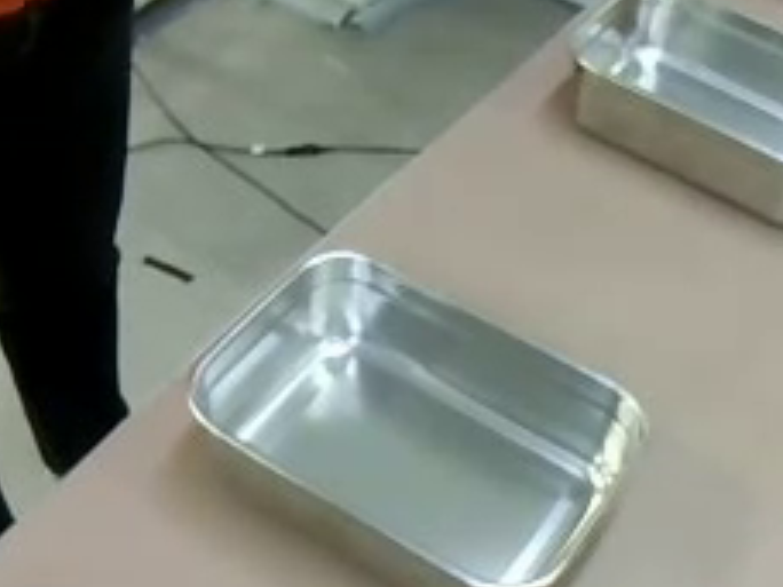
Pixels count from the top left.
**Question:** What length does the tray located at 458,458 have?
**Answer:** Best guess, 18.5 cm.

